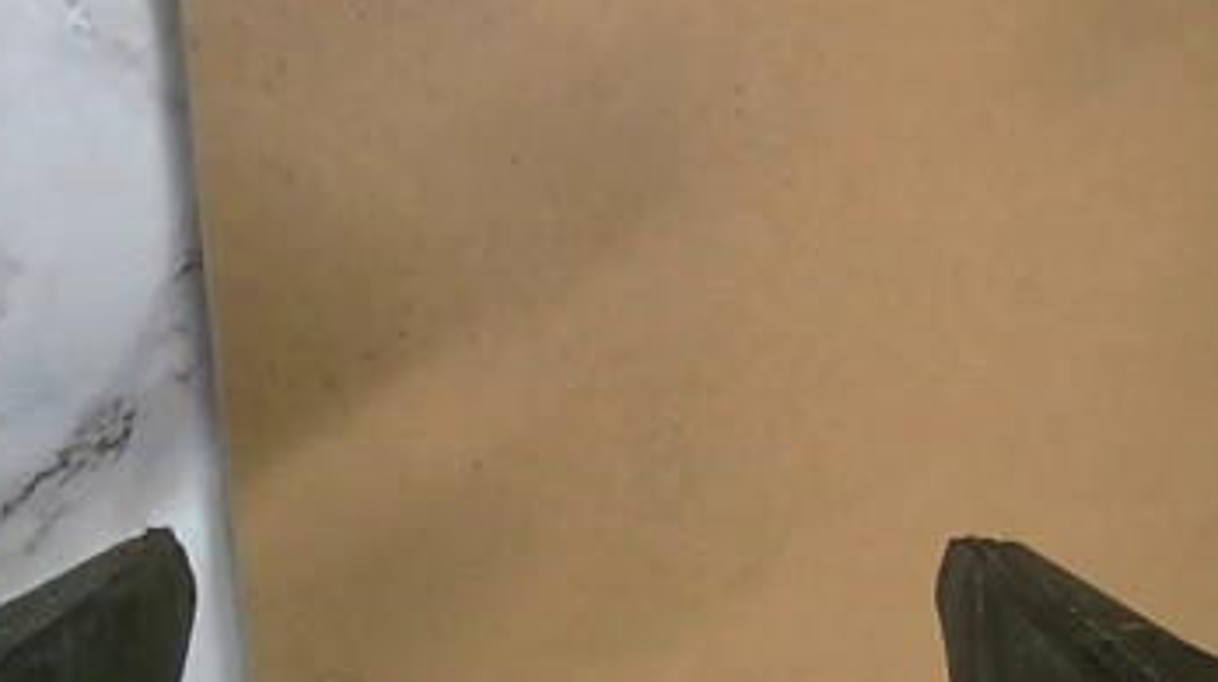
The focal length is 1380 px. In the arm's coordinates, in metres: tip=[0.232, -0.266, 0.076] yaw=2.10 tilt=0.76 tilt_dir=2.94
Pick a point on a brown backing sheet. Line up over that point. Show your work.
Brown backing sheet: pixel (845, 40)
Where the gripper would land: (365, 421)
Gap right in the image ≈ 0.083 m
Gap up in the image ≈ 0.050 m
Image right, in the arm's axes = (cos(yaw), sin(yaw)) = (cos(2.10), sin(2.10)) = (-0.505, 0.863)
Image up, in the arm's axes = (-sin(yaw), cos(yaw)) = (-0.863, -0.505)
Move = gap right * image right + gap up * image up = 0.083 * (-0.505, 0.863) + 0.050 * (-0.863, -0.505) = (-0.085, 0.046) m
New position = tip + move = (0.232, -0.266) + (-0.085, 0.046) = (0.147, -0.220) m
Distance to move = sqrt((-0.085)^2 + 0.046^2) = 0.097 m
Lined up before moving (within 0.02 m)? 0.097 >= 0.02, so no
